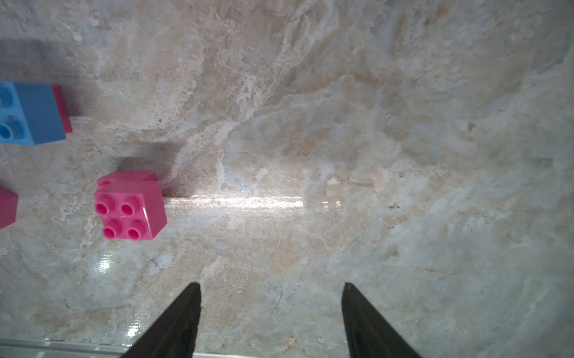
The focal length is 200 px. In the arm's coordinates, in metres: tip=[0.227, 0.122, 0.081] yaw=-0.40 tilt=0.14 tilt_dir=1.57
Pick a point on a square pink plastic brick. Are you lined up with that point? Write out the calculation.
Square pink plastic brick: pixel (120, 175)
Going straight down, the gripper lands at: (281, 214)
Gap right in the picture ~ -0.118 m
Gap up in the picture ~ 0.033 m
Picture right, in the arm's axes = (cos(yaw), sin(yaw)) = (cos(-0.40), sin(-0.40)) = (0.921, -0.389)
Picture up, in the arm's axes = (-sin(yaw), cos(yaw)) = (0.389, 0.921)
Move = gap right * picture right + gap up * picture up = -0.118 * (0.921, -0.389) + 0.033 * (0.389, 0.921) = (-0.096, 0.076) m
New position = tip + move = (0.227, 0.122) + (-0.096, 0.076) = (0.131, 0.198) m
Length of the move = sqrt((-0.096)**2 + 0.076**2) = 0.122 m
Lined up (within 0.02 m)? 0.122 >= 0.02, so no
